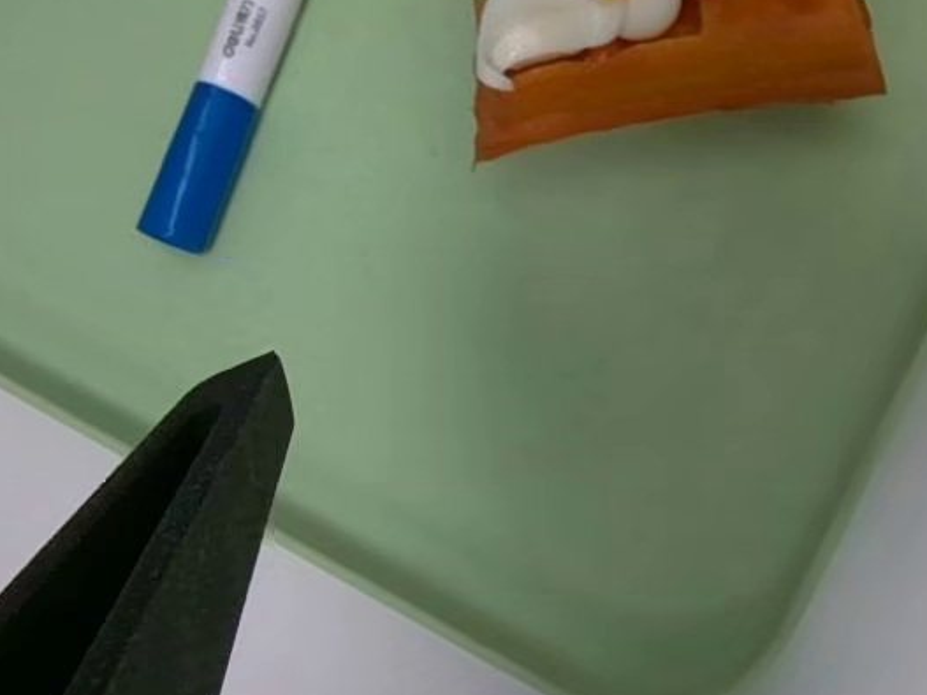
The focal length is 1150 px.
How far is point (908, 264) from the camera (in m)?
0.25
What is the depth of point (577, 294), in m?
0.26
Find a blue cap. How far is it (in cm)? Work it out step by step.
Location: (210, 143)
Endpoints: (170, 243), (230, 92)
Size in pixels = √((230 − 170)² + (243 − 92)²) = 162 px
Actual size ≈ 3.8 cm
Distance = focal length × actual size ÷ size in pixels = 1150 × 3.8 ÷ 162 = 27.0 cm
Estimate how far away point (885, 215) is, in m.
0.25
